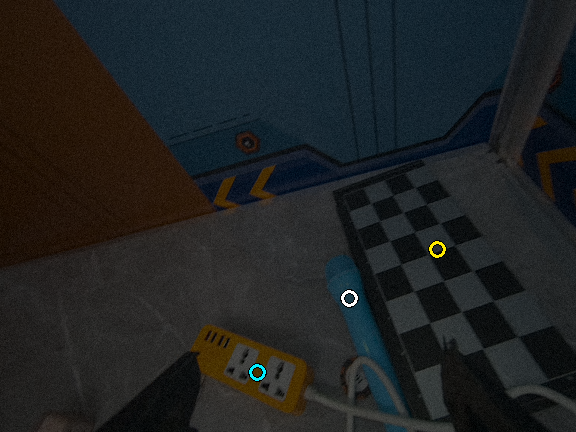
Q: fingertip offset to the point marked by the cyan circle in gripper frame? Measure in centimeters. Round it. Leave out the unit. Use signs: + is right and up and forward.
-8, -19, +12
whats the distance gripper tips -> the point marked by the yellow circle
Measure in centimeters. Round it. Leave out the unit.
27
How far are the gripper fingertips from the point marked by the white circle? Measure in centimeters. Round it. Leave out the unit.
22
